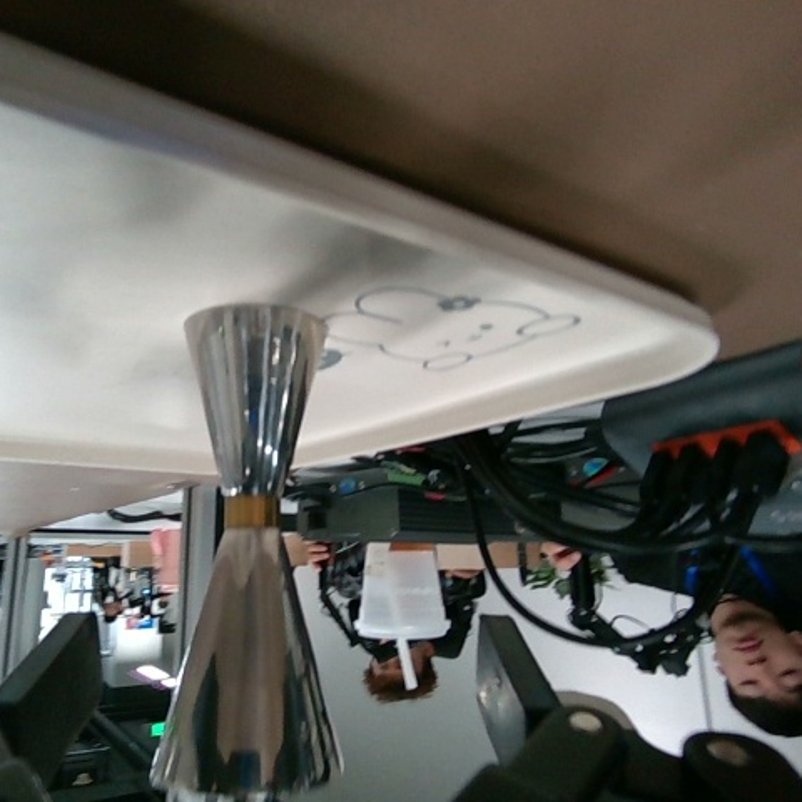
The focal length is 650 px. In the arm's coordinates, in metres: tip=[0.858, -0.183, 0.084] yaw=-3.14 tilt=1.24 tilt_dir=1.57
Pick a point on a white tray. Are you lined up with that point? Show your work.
White tray: pixel (14, 218)
Where the gripper would land if it went straight down: (287, 505)
Error right in the image ≈ -0.048 m
Error up in the image ≈ 0.064 m
Image right, in the arm's axes = (cos(yaw), sin(yaw)) = (cos(-3.14), sin(-3.14)) = (-1.000, -0.002)
Image up, in the arm's axes = (-sin(yaw), cos(yaw)) = (0.002, -1.000)
Move = error right · image right + error up · image up = -0.048 · (-1.000, -0.002) + 0.064 · (0.002, -1.000) = (0.048, -0.064) m
Target = tip + move = (0.858, -0.183) + (0.048, -0.064) = (0.906, -0.247) m
Length of the move = √(0.048² + (-0.064)²) = 0.080 m
Lined up (within 0.02 m)? 0.080 ≥ 0.02, so no
